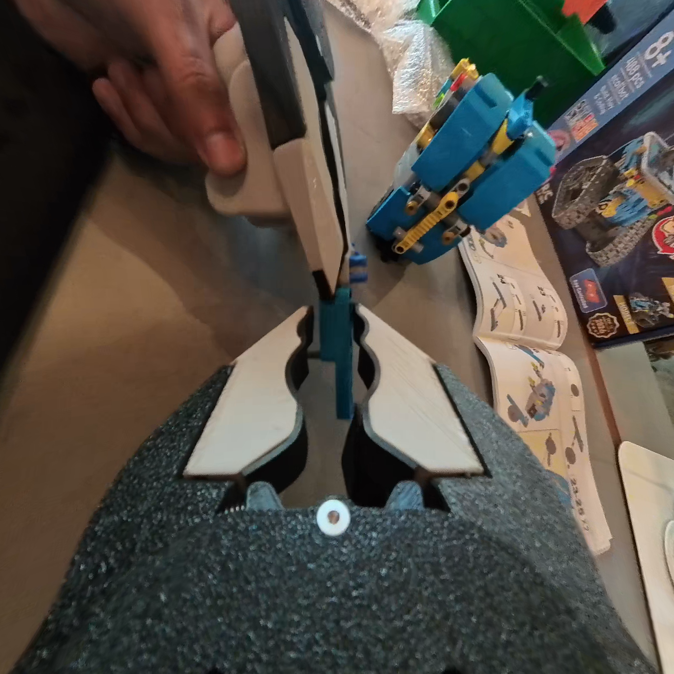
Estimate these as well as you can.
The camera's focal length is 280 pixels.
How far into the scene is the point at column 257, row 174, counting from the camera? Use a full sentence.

Relative to the camera, the point at column 257, row 174 sits at a depth of 125 mm.

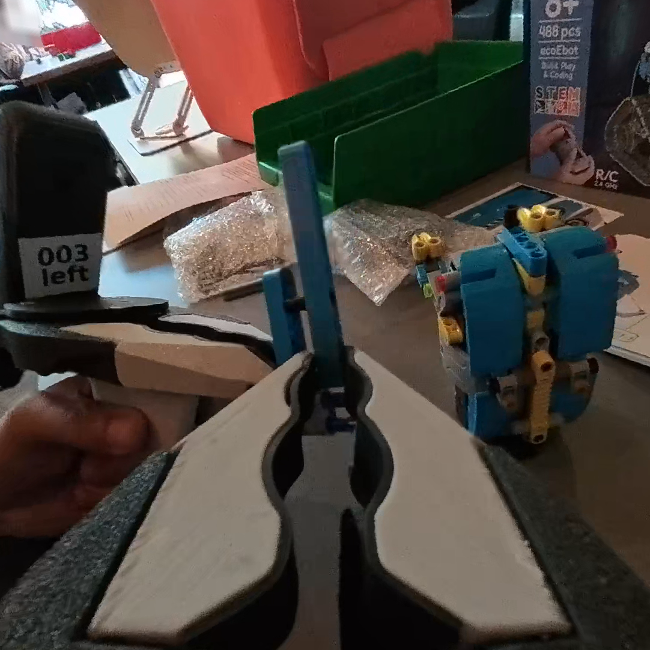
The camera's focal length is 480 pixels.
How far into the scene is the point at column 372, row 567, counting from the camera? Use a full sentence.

Relative to the camera, the point at column 372, row 567 sits at a depth of 66 mm.

